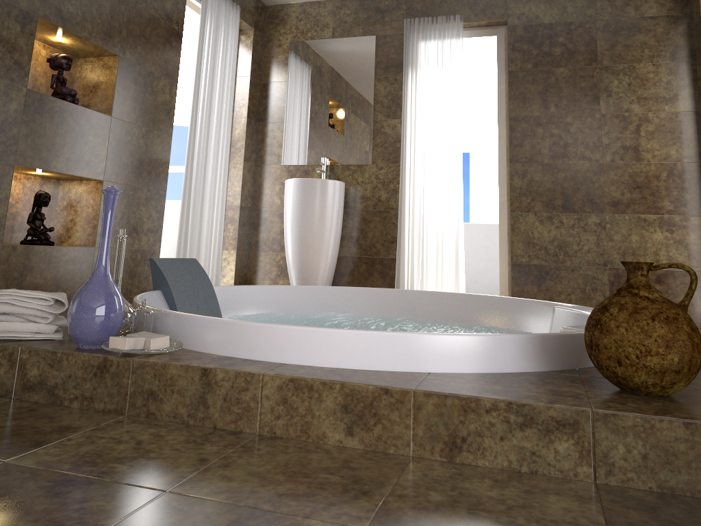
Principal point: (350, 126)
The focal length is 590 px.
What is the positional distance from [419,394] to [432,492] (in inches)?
8.2

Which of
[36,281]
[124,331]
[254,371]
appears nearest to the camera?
[254,371]

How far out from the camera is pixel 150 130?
3633 millimetres

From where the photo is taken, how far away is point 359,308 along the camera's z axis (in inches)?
118

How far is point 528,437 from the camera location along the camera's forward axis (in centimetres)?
111

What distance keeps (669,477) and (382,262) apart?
137 inches

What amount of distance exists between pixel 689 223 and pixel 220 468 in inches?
149

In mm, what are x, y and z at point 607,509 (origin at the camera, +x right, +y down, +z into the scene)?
(413, 615, 950)

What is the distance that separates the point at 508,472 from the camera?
3.61ft

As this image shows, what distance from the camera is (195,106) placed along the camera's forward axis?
4022mm

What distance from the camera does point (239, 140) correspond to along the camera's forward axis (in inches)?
190

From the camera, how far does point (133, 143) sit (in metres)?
3.47

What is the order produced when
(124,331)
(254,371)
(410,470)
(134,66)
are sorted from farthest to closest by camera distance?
(134,66) > (124,331) > (254,371) > (410,470)

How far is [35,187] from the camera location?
3138 mm

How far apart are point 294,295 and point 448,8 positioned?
275 cm

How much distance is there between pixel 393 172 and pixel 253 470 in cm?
359

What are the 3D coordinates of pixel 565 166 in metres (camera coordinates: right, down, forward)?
(1.54, 0.29, 4.24)

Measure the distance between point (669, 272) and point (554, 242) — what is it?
729 millimetres

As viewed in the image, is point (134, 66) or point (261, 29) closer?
point (134, 66)

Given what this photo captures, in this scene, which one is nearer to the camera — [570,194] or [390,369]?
[390,369]

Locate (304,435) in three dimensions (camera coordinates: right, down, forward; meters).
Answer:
(-0.10, 0.64, 1.23)

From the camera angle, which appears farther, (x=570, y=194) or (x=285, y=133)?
(x=285, y=133)

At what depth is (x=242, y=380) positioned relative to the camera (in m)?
1.30
